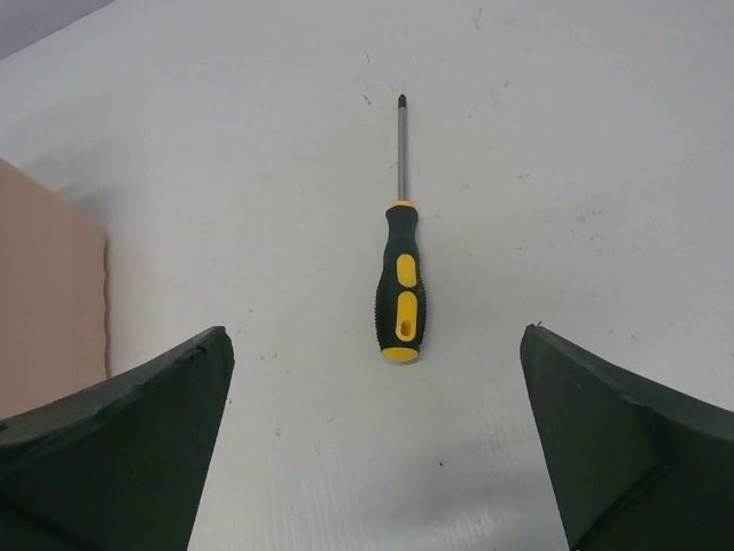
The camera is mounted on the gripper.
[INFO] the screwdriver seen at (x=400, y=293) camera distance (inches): 11
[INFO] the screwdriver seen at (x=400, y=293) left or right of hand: right
